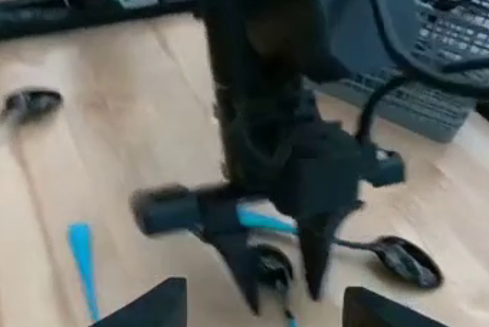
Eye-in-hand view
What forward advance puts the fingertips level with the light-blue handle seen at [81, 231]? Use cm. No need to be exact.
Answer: 26 centimeters
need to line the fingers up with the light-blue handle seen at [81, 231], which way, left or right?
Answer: left
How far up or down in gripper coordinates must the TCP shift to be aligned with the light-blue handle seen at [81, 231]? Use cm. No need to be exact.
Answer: 10 centimeters down
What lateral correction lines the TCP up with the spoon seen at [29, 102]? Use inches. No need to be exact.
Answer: 8 inches to the left
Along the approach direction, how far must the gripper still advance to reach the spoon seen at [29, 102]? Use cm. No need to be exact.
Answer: 38 centimeters
